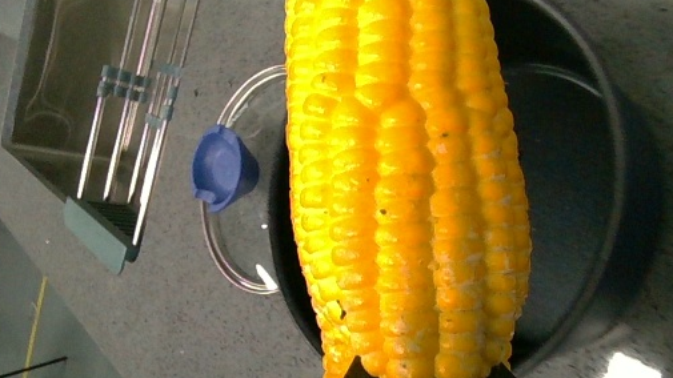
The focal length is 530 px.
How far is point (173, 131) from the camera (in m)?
0.512
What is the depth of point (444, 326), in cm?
8.1
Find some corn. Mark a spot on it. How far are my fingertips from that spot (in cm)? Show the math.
Where the fingertips would meet: pixel (406, 350), depth ≈ 10.0 cm
Corn: pixel (409, 198), depth ≈ 8.2 cm
Forward = object depth - fingertip depth = 8.2 - 10.0 = -1.8 cm
Right of the fingertips ≈ -0.1 cm
Down from the fingertips ≈ -2.7 cm
Total distance = sqrt(forward^2 + right^2 + down^2) = sqrt((-1.8)^2 + (-0.1)^2 + (-2.7)^2) = 3.2 cm
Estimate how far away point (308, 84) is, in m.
0.092
